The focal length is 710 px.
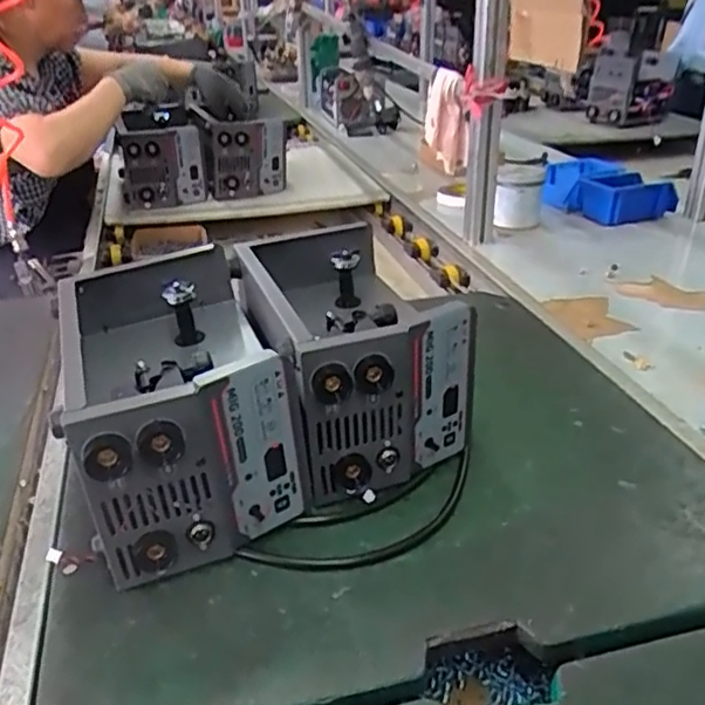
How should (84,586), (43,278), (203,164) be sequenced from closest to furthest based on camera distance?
(84,586) → (43,278) → (203,164)

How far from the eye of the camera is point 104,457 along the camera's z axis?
49.3 centimetres

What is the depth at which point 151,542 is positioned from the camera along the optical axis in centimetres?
54.4

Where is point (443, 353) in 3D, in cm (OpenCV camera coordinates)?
(8.2, 0.1, 64.7)

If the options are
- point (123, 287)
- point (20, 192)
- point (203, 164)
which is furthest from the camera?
point (203, 164)

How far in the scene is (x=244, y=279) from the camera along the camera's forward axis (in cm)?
77.8

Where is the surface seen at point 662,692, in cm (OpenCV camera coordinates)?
(21.4, 23.5, 49.2)

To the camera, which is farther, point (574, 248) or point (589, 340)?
point (574, 248)

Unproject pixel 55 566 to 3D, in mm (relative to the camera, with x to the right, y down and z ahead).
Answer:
(-241, 173, 578)

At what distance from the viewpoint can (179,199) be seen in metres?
1.503

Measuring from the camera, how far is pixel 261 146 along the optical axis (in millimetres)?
1521

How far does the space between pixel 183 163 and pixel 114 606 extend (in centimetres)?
111.7

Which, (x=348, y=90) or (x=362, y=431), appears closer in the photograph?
(x=362, y=431)

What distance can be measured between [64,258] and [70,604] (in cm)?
83.1

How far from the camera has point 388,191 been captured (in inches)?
61.89

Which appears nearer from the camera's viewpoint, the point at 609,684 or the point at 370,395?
the point at 609,684

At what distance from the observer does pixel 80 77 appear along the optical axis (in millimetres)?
1531

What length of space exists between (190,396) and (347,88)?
1.715 meters

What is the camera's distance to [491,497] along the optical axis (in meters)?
0.643

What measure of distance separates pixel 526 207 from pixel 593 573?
0.882 metres

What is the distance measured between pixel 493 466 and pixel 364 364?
186mm

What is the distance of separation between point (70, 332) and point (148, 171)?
0.968 m

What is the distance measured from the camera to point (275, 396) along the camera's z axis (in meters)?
0.556
